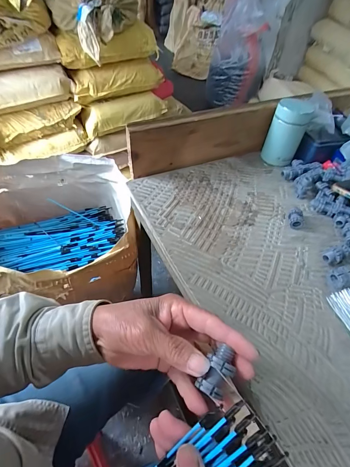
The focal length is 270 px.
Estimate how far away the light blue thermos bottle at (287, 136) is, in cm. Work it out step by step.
Edge pixels: (300, 99), (276, 167)
Physical size ≈ 14.2 cm
Size in pixels = √((300 − 276)² + (167 − 99)²) = 72 px
Distance from the camera = focal length × physical size / size in pixels = 270 × 14.2 / 72 = 53.2 cm
